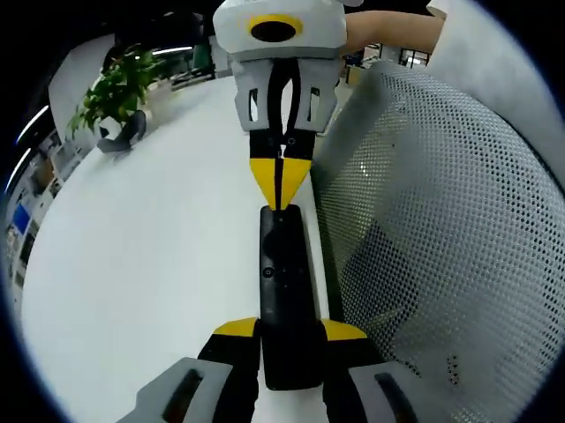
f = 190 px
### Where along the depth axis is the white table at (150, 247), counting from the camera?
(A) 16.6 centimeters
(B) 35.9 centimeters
(A)

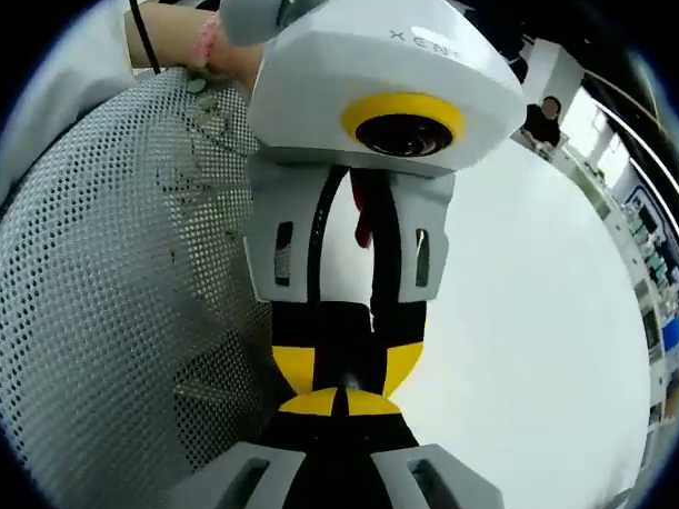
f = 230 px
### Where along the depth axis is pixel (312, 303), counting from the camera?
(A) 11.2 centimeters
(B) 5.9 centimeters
(A)

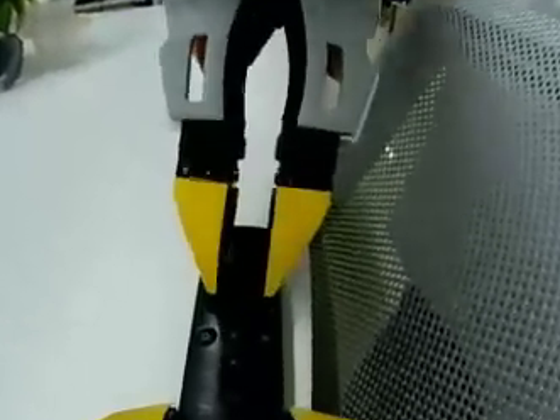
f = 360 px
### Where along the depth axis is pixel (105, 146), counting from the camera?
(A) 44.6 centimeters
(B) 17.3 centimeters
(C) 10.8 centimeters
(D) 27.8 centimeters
(D)

